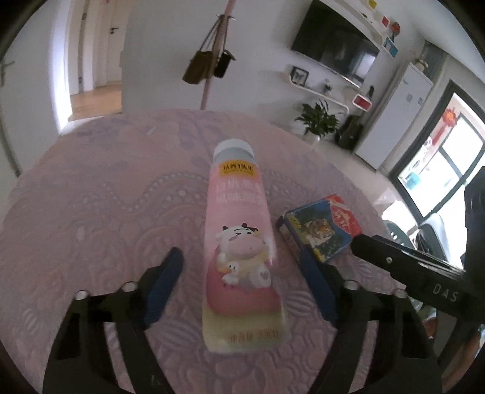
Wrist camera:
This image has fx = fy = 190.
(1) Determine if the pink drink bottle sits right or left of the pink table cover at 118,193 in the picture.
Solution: Right.
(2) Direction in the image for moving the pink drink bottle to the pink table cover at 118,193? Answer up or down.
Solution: Up.
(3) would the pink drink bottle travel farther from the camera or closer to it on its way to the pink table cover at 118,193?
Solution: Farther.
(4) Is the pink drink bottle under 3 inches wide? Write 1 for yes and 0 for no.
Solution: 1
